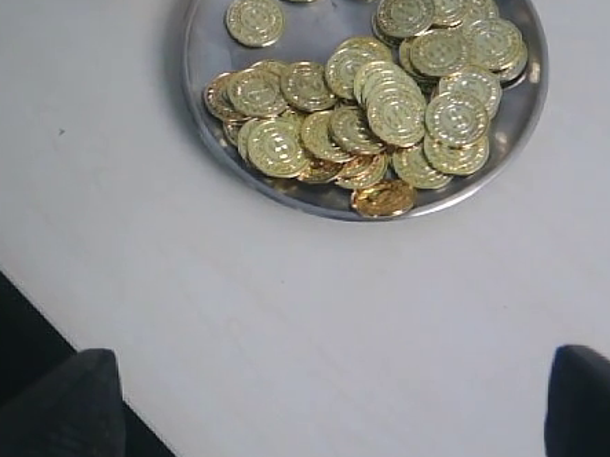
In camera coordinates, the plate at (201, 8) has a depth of 40 centimeters.
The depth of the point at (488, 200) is 37 centimeters.
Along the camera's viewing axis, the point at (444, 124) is 37 centimeters out.
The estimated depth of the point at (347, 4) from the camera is 41 centimeters.
